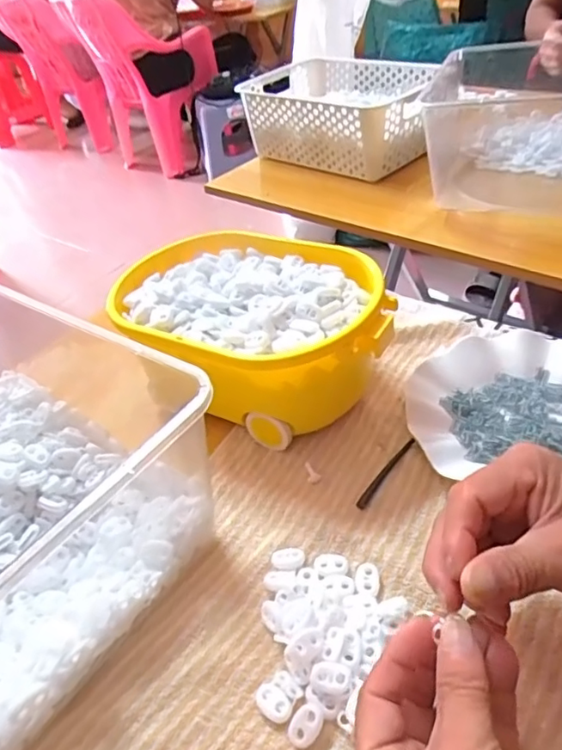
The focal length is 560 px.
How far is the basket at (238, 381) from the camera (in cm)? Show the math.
Edge pixels: (160, 248), (345, 414)
True size ~ 22.0 cm
Size in the image = sqrt((345 - 160)**2 + (414 - 248)**2) = 249 px
Depth = focal length * true size / size in the image = 560 * 22.0 / 249 = 49.5 cm
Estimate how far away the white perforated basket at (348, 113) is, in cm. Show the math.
Edge pixels: (245, 112), (423, 125)
True size ~ 29.3 cm
Size in the image = sqrt((423 - 245)**2 + (125 - 112)**2) = 178 px
Depth = focal length * true size / size in the image = 560 * 29.3 / 178 = 92.2 cm
